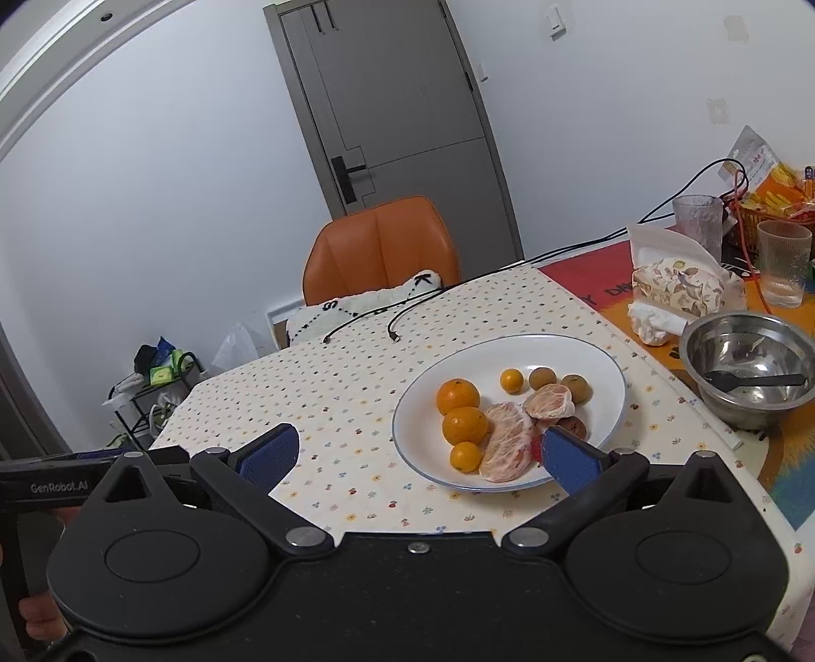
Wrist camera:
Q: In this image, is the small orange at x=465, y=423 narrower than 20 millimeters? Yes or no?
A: No.
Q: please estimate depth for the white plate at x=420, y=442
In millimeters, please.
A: 330 millimeters from the camera.
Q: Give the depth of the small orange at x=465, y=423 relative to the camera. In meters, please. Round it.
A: That's 0.31 meters.
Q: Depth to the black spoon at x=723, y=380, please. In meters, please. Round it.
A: I'd say 0.27 meters.
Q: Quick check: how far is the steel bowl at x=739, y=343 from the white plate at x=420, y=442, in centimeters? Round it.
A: roughly 32 centimeters
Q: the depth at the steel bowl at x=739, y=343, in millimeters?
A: 269 millimeters.
